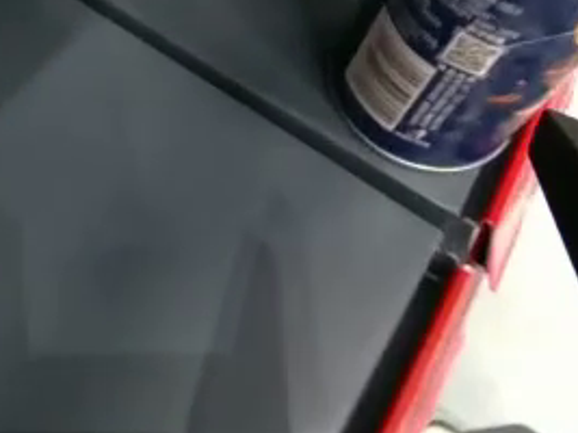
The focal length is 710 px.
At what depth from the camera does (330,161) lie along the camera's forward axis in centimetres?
22.7

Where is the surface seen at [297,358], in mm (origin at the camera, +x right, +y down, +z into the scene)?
(2, 38, 198)

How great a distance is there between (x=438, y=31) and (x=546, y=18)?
0.027 metres

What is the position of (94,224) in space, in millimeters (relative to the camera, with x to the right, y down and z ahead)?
(-55, 2, 198)

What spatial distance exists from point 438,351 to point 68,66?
142 millimetres

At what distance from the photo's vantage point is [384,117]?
0.730ft

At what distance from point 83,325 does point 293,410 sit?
0.195 ft

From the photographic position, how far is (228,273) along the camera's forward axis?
20.3 cm

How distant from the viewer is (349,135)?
0.763 ft

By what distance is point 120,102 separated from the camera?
0.216m

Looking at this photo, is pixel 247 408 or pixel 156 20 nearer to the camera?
pixel 247 408

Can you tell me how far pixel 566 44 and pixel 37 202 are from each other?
145 millimetres

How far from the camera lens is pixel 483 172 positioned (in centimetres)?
24.4

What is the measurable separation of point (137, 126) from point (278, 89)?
0.049 m

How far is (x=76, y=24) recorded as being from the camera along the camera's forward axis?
8.82 inches

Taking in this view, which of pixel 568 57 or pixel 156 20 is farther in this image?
pixel 156 20

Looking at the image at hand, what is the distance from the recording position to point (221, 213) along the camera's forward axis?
8.27 inches

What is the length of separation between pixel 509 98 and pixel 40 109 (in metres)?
0.136

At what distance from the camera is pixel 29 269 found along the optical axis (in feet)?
0.617

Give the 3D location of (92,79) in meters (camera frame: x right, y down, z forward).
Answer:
(-0.062, -0.043, 0.217)

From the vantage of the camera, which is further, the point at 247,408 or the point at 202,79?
the point at 202,79
